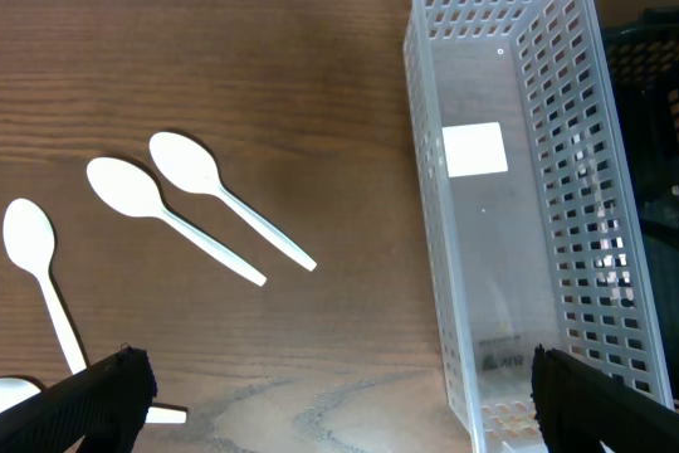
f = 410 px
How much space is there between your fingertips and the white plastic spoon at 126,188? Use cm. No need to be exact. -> 30 cm
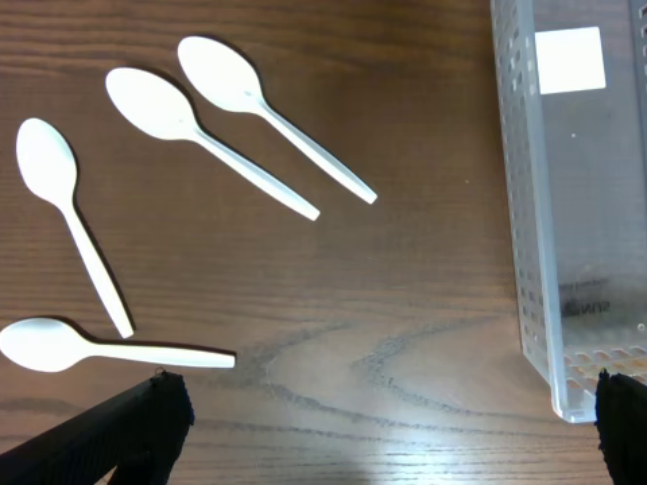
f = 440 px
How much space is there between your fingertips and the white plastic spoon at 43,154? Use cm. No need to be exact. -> 33 cm
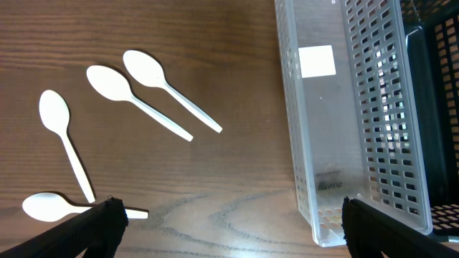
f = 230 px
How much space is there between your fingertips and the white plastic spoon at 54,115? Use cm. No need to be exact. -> 34 cm
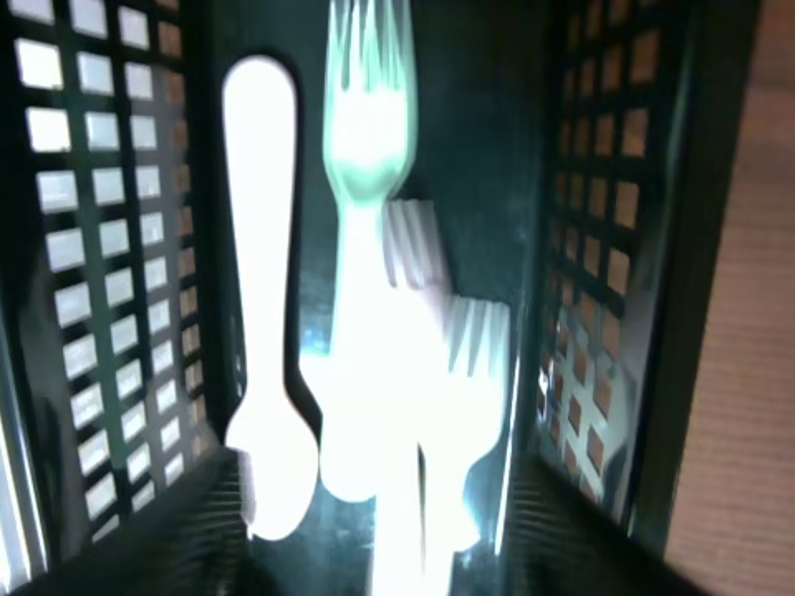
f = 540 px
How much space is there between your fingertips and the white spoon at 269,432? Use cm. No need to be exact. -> 10 cm
